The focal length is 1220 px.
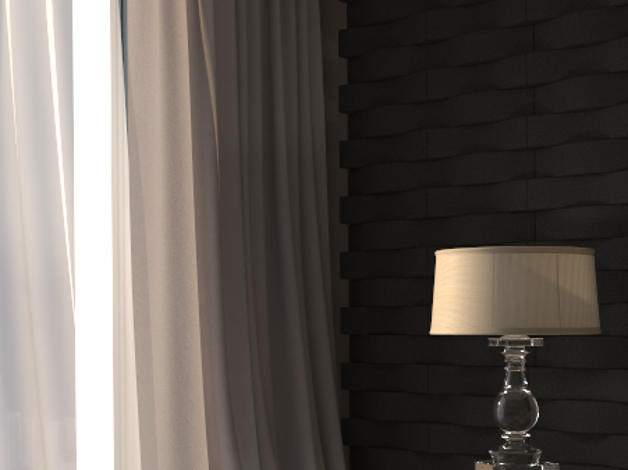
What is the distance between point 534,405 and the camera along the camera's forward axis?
10.7 feet

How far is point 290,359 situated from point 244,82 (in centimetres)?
94

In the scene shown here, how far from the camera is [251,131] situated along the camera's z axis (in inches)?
165

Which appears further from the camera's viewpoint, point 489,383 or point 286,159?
point 286,159

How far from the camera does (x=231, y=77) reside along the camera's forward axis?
4061 mm

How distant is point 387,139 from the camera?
14.2 ft

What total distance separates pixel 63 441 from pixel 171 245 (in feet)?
2.34

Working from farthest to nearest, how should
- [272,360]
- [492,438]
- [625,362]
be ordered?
1. [272,360]
2. [492,438]
3. [625,362]

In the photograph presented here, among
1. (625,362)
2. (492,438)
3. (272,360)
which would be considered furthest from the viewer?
(272,360)

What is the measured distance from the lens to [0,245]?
3.31m

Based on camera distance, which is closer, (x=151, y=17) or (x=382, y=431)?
(x=151, y=17)

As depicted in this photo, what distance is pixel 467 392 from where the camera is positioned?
403 cm

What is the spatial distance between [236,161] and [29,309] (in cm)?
96

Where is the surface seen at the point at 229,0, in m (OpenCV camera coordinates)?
(-0.27, -0.76, 4.08)

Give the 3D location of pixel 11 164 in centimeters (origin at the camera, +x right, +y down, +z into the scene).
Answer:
(-80, -18, 332)

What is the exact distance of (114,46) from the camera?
3.72m

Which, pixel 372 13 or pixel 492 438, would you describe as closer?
pixel 492 438

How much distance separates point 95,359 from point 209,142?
0.79 metres

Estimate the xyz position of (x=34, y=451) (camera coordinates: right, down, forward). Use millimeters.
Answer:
(-760, 590, 3331)

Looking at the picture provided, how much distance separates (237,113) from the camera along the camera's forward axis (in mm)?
4063

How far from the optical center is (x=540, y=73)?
3.87 meters

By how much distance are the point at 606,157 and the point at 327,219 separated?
1152 millimetres

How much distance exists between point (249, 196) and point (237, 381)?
2.10 ft
